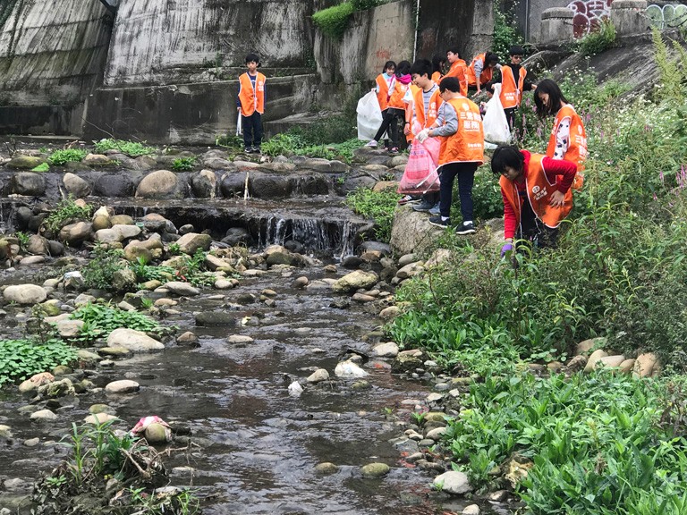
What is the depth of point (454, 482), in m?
4.59
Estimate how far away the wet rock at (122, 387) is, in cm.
628.5
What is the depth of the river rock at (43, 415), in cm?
572.9
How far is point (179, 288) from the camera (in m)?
9.71
